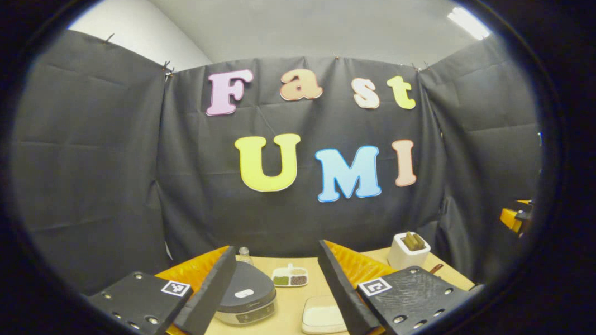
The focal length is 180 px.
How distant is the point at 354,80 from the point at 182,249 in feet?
5.534

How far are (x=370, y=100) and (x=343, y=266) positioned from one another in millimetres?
1112

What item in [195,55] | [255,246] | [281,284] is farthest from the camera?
[195,55]

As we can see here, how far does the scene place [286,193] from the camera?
3.101ft

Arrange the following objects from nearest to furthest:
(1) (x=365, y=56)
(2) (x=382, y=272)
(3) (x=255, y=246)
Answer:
(2) (x=382, y=272)
(3) (x=255, y=246)
(1) (x=365, y=56)

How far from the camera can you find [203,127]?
956 mm

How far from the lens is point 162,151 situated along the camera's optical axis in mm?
876

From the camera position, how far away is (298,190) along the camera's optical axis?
0.948m

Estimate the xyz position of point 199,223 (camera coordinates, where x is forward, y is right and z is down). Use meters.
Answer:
(0.910, -0.586, 0.390)

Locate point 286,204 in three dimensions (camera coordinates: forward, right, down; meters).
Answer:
(0.942, -0.061, 0.228)

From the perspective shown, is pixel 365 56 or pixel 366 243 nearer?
pixel 366 243

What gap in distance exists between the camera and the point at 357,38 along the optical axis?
7.324ft

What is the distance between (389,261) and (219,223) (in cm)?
99.0

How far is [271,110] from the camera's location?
0.972 m

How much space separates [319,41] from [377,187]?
9.984 feet

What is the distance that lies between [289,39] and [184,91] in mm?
2552

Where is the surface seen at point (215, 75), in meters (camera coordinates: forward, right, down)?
(0.957, -0.535, -0.705)

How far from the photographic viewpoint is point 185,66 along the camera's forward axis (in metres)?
1.936

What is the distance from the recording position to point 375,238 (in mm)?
954

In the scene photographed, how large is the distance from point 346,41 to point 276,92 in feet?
8.731

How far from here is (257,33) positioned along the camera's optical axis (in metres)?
2.212

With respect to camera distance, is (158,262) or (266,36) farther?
(266,36)

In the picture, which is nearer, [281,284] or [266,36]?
[281,284]
